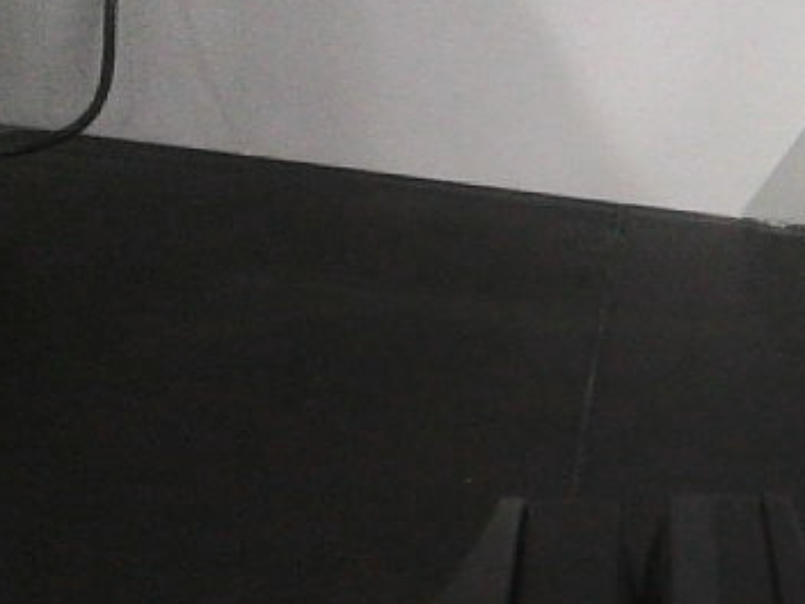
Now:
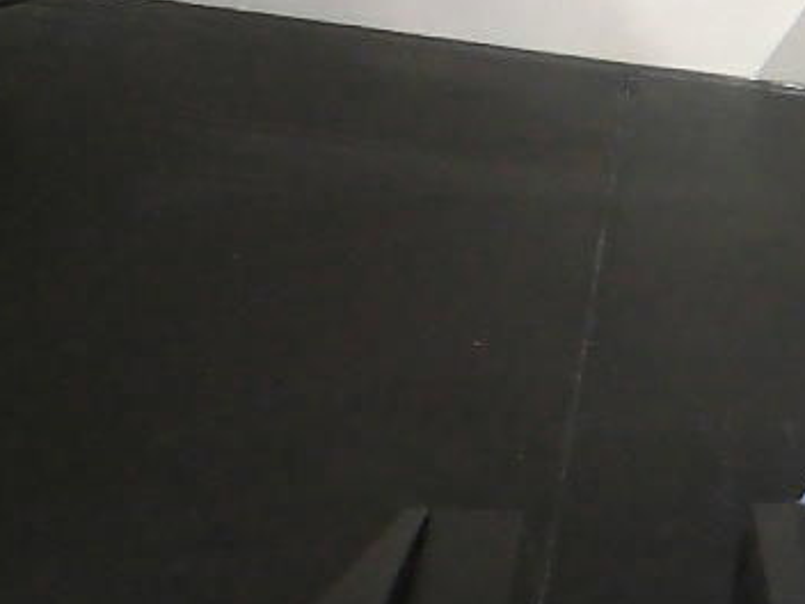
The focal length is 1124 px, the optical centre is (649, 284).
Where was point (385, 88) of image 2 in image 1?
[383, 229]
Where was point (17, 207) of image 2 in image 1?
[21, 348]
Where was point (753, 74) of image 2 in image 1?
[738, 213]
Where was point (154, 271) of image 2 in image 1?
[153, 410]
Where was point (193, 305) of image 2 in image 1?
[190, 444]
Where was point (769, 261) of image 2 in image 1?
[756, 397]
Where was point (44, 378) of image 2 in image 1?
[41, 519]
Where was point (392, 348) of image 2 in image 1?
[385, 486]
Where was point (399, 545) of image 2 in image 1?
on the gripper
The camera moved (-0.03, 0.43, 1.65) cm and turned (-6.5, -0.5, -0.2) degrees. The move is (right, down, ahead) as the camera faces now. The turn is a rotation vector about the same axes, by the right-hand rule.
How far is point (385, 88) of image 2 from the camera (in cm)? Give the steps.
Match in image 1: (383, 229)
Lens distortion: small
Corrected for the turn = (383, 229) rotated by (6.5, 0.5, 0.2) degrees = (391, 99)
Disparity in y = 99 - 88 = 11 px
Pixels from centre = 99 - 284 = -185 px
Depth = (focal length * move down - pixels from centre * move ahead) / disparity = (1124 * 0.43 - (-185) * 1.65) / 11 = (483.32 - (-305.25)) / 11 = 788.57 / 11 = 71.7 cm
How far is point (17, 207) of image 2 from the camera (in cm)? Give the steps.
Match in image 1: (21, 348)
Lens distortion: small
Corrected for the turn = (21, 348) rotated by (6.5, 0.5, 0.2) degrees = (34, 218)
Disparity in x = 34 - 17 = 17 px
Pixels from centre = 34 - 649 = -615 px
Depth = (focal length * move right - pixels from centre * move ahead) / disparity = (1124 * (-0.03) - (-615) * 1.65) / 17 = (-33.72 - (-1014.75)) / 17 = 981.03 / 17 = 57.7 cm
